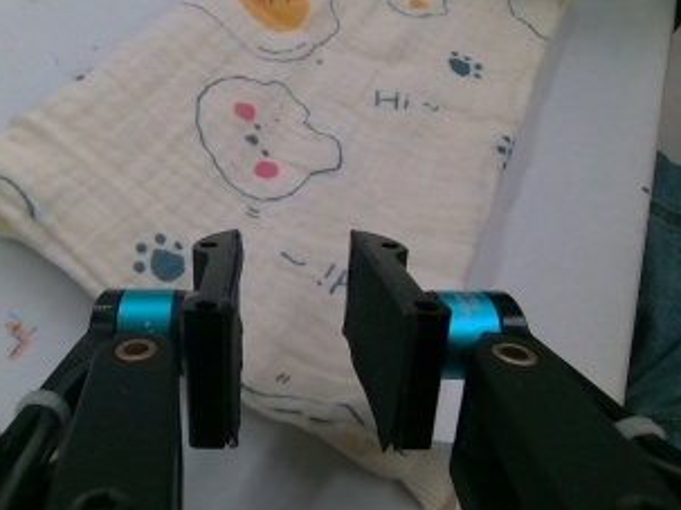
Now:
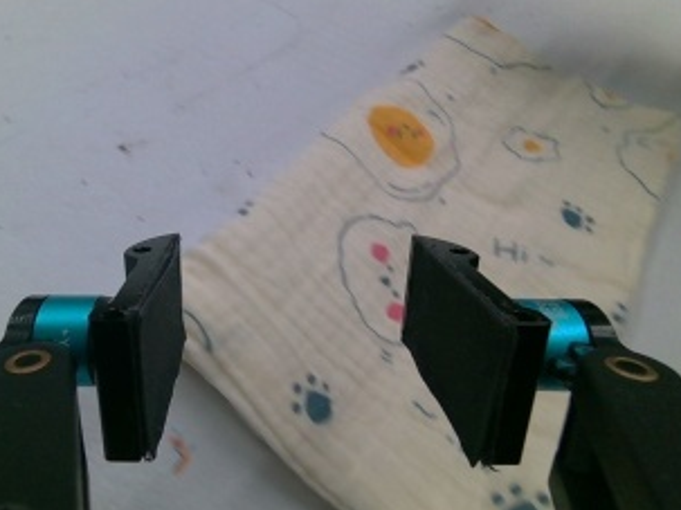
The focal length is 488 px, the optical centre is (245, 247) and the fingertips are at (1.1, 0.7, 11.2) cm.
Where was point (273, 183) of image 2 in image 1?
[118, 49]
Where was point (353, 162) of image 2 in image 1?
[214, 25]
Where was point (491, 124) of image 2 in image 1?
out of view
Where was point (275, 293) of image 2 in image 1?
[115, 154]
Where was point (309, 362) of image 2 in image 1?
[157, 222]
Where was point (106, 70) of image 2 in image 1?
out of view
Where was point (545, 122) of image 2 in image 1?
out of view
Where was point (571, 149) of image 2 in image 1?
[461, 4]
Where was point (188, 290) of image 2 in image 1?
[6, 155]
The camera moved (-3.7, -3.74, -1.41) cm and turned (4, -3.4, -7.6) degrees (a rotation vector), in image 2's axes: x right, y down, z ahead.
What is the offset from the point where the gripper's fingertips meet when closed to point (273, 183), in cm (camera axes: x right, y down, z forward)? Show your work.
In image 1: (118, 49)
Lens distortion: small
Corrected for the turn = (118, 49) rotated by (-4, 3.4, 7.6) degrees = (175, 77)
Disparity in y = 77 - 183 = -106 px
Pixels from centre = 77 - 247 = -170 px
Depth = (focal length * move down - pixels from centre * move ahead) / disparity = (488 * (-3.74) - (-170) * (-1.41)) / (-106) = (-1825.12 - 239.7) / (-106) = -2064.82 / (-106) = 19.5 cm
Right of the camera = (x - centre x) * depth / focal length = (273 - 245) * 19.5 / 488 = 1.1 cm
Down from the camera = (y - centre y) * depth / focal length = (183 - 247) * 19.5 / 488 = -2.6 cm
From the fingertips = (right, down, depth) - fingertips = (1.1, -2.6, 19.5) - (1.1, 0.7, 11.2) = (0.0, -3.3, 8.3) cm
Would the fingertips close on that exact spot? no
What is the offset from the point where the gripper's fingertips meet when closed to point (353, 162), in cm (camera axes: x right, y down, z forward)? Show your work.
In image 1: (214, 25)
Lens distortion: small
Corrected for the turn = (214, 25) rotated by (-4, 3.4, 7.6) degrees = (270, 65)
Disparity in y = 65 - 162 = -97 px
Pixels from centre = 65 - 247 = -182 px
Depth = (focal length * move down - pixels from centre * move ahead) / disparity = (488 * (-3.74) - (-182) * (-1.41)) / (-97) = (-1825.12 - 256.62) / (-97) = -2081.74 / (-97) = 21.5 cm
Right of the camera = (x - centre x) * depth / focal length = (353 - 245) * 21.5 / 488 = 4.8 cm
Down from the camera = (y - centre y) * depth / focal length = (162 - 247) * 21.5 / 488 = -3.7 cm
From the fingertips = (right, down, depth) - fingertips = (4.8, -3.7, 21.5) - (1.1, 0.7, 11.2) = (3.7, -4.4, 10.3) cm
Would the fingertips close on that exact spot? no
